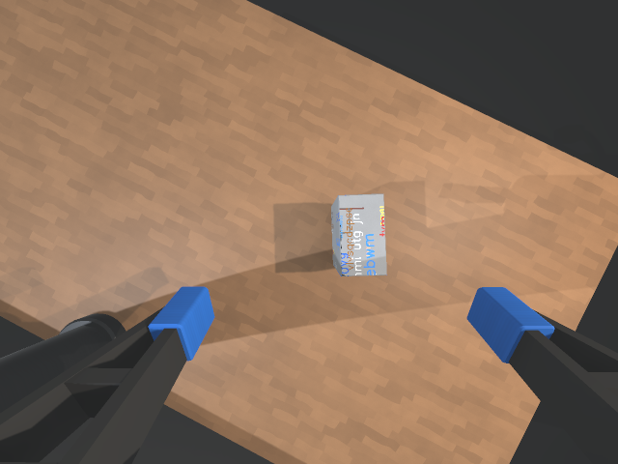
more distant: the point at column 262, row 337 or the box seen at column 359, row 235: point at column 262, row 337
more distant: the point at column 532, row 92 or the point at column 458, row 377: point at column 532, row 92
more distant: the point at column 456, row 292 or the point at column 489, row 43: point at column 489, row 43
